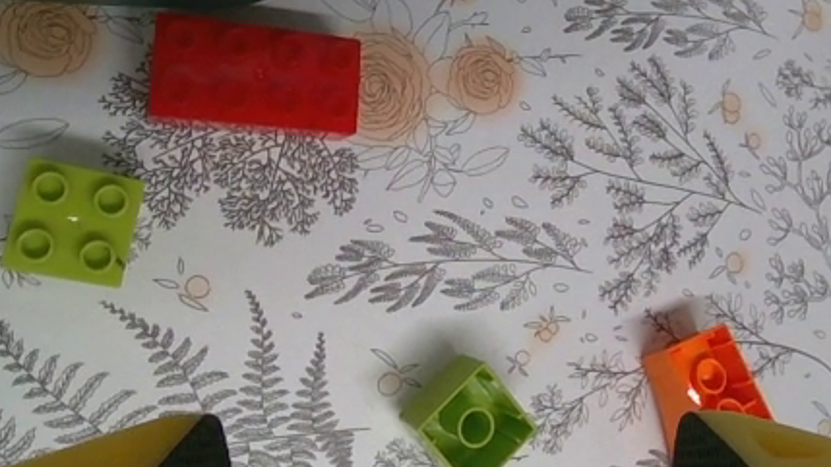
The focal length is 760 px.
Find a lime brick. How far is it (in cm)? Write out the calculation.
Location: (72, 223)
Opposite edges: (61, 277), (85, 167)
Apparent size = sqrt((85 - 61)**2 + (277 - 167)**2) = 113 px
True size ~ 3.1 cm
Distance from the camera = focal length * true size / apparent size = 760 * 3.1 / 113 = 20.8 cm
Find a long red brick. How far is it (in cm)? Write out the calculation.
Location: (252, 76)
Opposite edges: (149, 66), (361, 85)
Apparent size = sqrt((361 - 149)**2 + (85 - 66)**2) = 213 px
True size ~ 6.5 cm
Distance from the camera = focal length * true size / apparent size = 760 * 6.5 / 213 = 23.2 cm
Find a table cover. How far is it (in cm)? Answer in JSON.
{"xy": [626, 152], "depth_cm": 30.6}
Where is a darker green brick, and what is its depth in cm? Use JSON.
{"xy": [471, 419], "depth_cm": 25.4}
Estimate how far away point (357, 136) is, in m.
0.264
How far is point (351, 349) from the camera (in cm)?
25.7
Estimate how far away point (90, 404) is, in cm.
22.6
